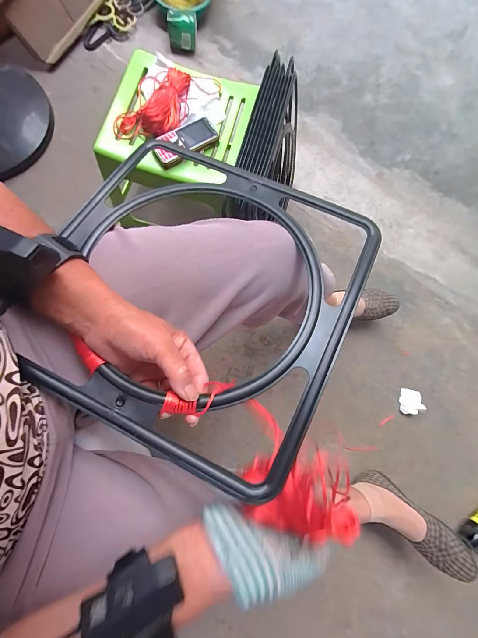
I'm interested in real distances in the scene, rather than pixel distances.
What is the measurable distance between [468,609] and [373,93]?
1.450 m

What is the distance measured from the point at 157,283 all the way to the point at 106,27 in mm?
1217

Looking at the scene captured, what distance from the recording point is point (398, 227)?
2.874ft

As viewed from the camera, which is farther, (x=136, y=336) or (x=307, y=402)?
(x=307, y=402)

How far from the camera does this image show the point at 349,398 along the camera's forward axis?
768mm

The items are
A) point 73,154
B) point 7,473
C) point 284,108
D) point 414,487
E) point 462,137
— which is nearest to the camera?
point 7,473

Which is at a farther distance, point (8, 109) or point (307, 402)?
point (8, 109)

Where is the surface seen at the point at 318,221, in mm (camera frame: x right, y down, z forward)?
(232, -286, 850)

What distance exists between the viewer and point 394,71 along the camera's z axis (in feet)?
3.042

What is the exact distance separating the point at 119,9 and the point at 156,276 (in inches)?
49.18

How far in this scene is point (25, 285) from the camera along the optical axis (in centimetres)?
23.7

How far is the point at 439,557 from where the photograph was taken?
0.576m

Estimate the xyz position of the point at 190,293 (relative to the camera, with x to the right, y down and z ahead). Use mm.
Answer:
(-53, -27, 314)

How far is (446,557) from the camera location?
56.9cm

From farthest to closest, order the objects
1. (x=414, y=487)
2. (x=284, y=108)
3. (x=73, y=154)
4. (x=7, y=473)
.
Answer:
1. (x=73, y=154)
2. (x=414, y=487)
3. (x=284, y=108)
4. (x=7, y=473)

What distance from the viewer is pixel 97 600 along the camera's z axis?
0.207 meters

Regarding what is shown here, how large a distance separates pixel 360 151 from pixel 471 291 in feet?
1.790

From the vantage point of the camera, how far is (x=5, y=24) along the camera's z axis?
799 millimetres

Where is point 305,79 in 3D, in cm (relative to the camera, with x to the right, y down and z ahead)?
(21.9, -79.0, 95.7)

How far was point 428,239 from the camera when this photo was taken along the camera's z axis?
2.883 feet

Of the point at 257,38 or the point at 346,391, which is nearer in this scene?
the point at 346,391

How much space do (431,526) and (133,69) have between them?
1.152 m

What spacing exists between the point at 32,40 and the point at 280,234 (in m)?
1.096
